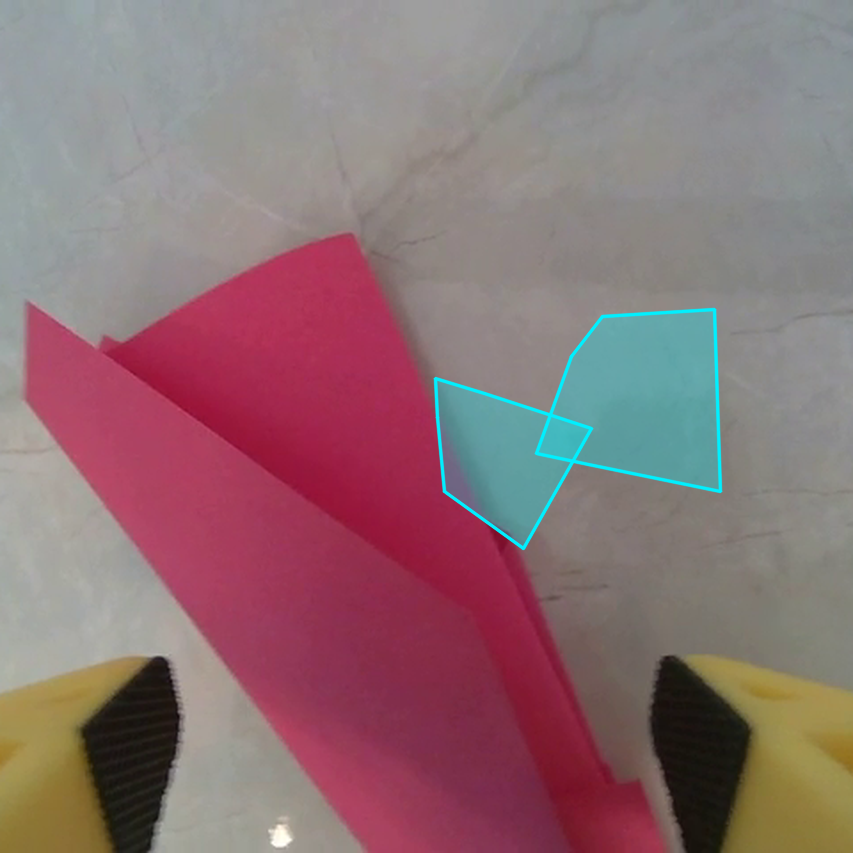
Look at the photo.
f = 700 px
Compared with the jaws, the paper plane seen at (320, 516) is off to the left.
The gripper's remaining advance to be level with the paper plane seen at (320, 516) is 24 millimeters.
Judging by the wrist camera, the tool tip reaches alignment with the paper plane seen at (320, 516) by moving up.
